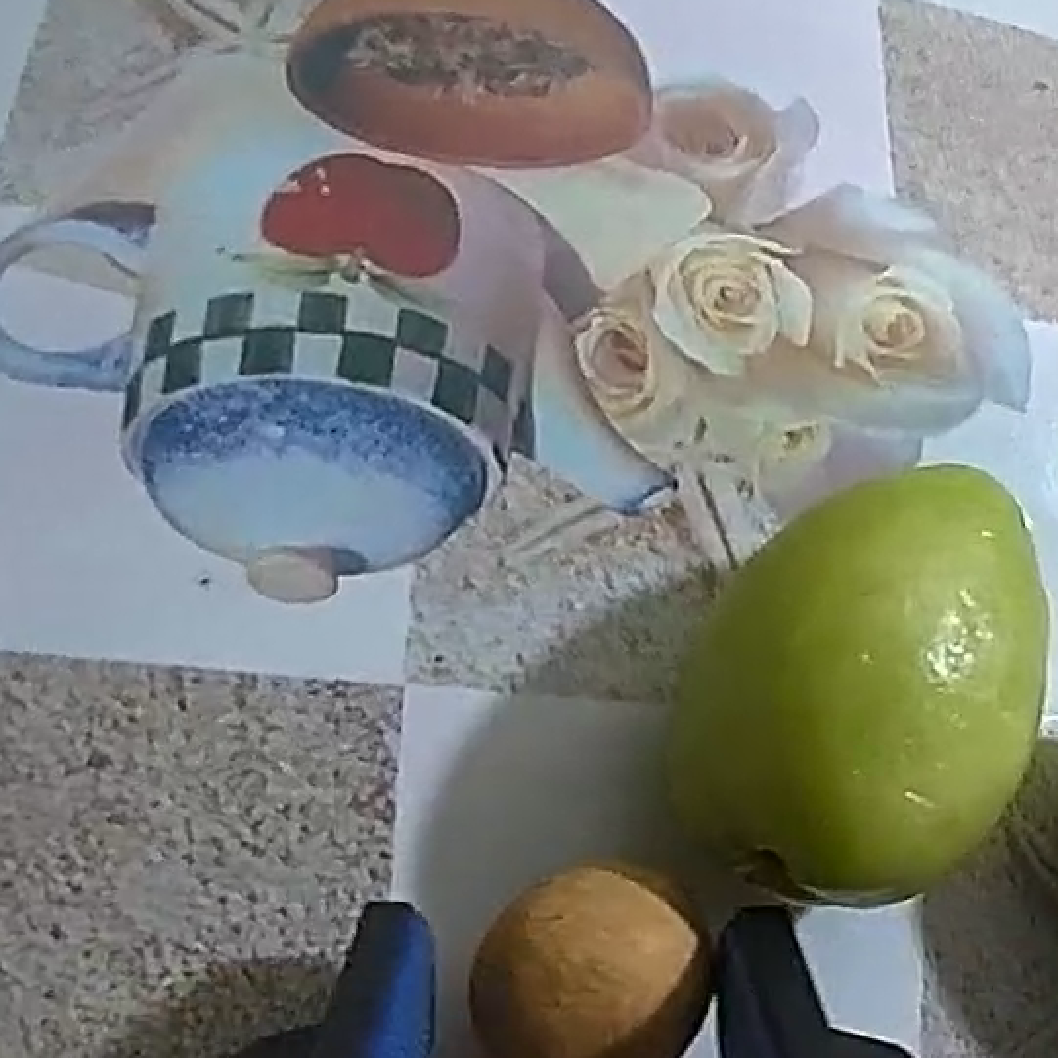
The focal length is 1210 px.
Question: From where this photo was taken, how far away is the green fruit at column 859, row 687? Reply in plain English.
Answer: Its depth is about 0.115m.

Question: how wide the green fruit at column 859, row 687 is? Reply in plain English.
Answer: roughly 0.039m

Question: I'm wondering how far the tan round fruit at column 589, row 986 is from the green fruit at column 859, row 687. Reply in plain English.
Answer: The distance is about 0.040m.

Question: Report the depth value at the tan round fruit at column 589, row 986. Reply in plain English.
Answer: The tan round fruit at column 589, row 986 sits about 0.115m away.

